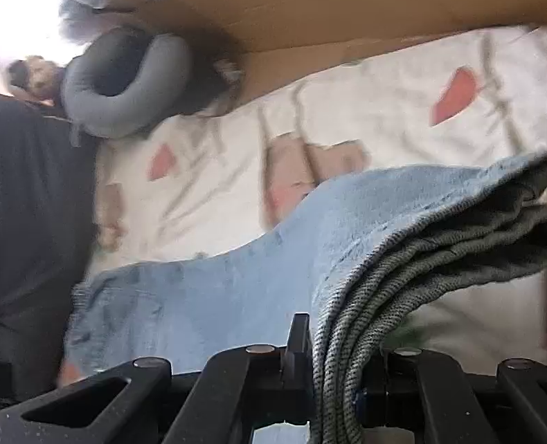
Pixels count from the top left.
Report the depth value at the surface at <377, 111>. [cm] 64 centimeters
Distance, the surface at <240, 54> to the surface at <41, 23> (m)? 0.46 meters
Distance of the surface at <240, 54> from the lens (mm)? 1014 millimeters
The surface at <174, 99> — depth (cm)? 96 centimeters
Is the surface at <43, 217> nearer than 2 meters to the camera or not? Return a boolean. true
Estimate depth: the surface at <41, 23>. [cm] 100 centimeters
